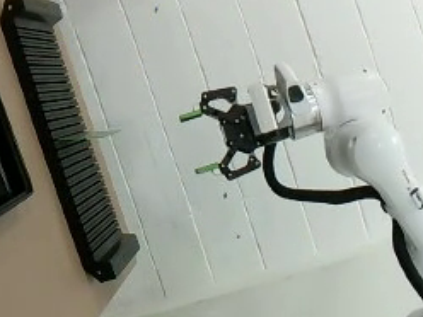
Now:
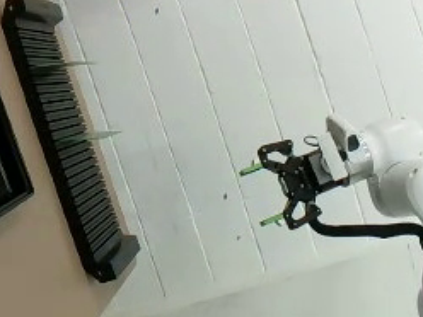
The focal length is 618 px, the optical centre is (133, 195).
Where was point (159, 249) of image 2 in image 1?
[158, 248]
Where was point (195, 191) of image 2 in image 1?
[195, 190]
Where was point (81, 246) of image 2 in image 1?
[80, 245]
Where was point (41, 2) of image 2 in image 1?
[40, 1]
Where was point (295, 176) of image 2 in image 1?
moved
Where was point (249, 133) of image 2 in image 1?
hidden
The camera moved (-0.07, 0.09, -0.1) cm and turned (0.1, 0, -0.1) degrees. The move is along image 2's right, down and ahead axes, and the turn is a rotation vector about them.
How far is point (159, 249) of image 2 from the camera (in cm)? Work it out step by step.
In image 1: (158, 248)
Lens distortion: small
Corrected for the turn = (158, 248) rotated by (-0.1, 0, 0.1) degrees = (158, 249)
Parallax in x = 158 - 159 = -1 px, too small to triangulate
Depth by eye ≈ 222.1 cm
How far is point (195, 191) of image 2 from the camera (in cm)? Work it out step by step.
In image 1: (195, 190)
Lens distortion: small
Corrected for the turn = (195, 190) rotated by (-0.1, 0, 0.1) degrees = (195, 191)
Parallax in x = 195 - 195 = 0 px, too small to triangulate
Depth by eye ≈ 215.8 cm
